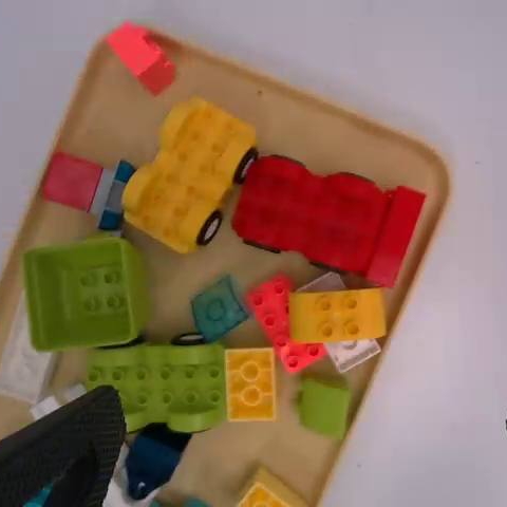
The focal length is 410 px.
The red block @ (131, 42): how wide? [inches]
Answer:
Approx. 0.9 inches.
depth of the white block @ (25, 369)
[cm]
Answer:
Approx. 28.3 centimetres.
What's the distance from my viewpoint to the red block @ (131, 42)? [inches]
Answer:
Approx. 10.3 inches.
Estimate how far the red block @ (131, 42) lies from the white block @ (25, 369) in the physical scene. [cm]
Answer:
Approx. 23.2 centimetres.
